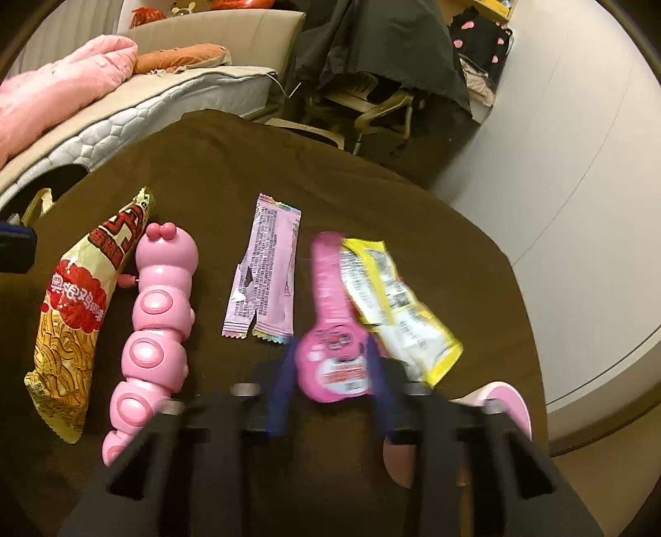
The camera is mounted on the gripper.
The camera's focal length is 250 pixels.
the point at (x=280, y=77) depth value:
86.7 cm
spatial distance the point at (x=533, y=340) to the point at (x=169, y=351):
35.6 cm
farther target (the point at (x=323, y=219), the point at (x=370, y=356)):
The point at (x=323, y=219)
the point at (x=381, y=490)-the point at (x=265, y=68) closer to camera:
The point at (x=381, y=490)
